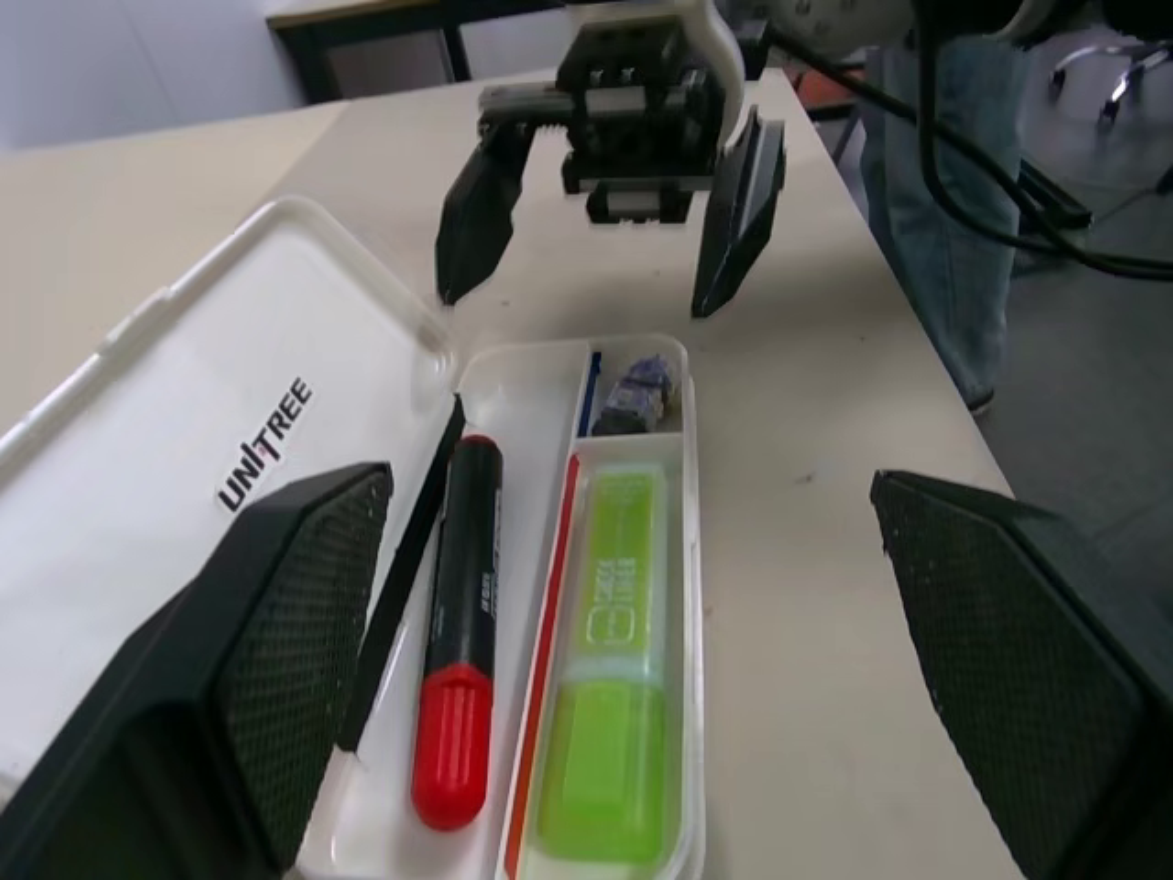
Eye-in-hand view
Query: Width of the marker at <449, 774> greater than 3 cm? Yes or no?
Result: no
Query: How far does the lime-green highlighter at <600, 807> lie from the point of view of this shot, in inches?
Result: 6.3 in
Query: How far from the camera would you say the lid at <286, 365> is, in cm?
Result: 21.5 cm
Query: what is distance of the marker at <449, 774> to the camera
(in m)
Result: 0.165 m
